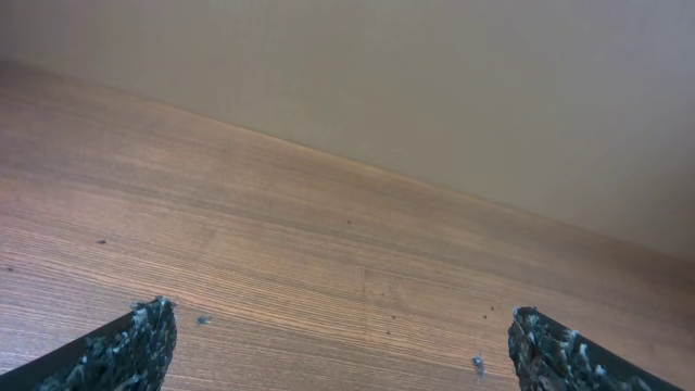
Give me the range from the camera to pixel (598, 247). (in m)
0.658 meters

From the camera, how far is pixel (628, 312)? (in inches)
19.4 inches

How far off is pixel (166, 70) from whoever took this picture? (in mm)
561 millimeters

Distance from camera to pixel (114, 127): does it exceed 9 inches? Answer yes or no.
yes

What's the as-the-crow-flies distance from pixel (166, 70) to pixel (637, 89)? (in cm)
76.3 centimeters

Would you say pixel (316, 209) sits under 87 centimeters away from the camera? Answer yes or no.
yes

